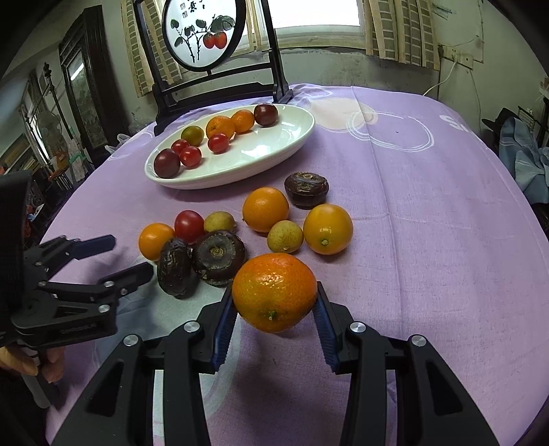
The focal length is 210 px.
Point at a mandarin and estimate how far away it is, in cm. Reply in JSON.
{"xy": [275, 292], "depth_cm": 9.2}
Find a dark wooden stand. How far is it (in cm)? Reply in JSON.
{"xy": [221, 95], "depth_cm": 43.5}
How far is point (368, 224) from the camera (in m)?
0.171
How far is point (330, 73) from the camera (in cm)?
79.0
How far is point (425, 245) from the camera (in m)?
0.143
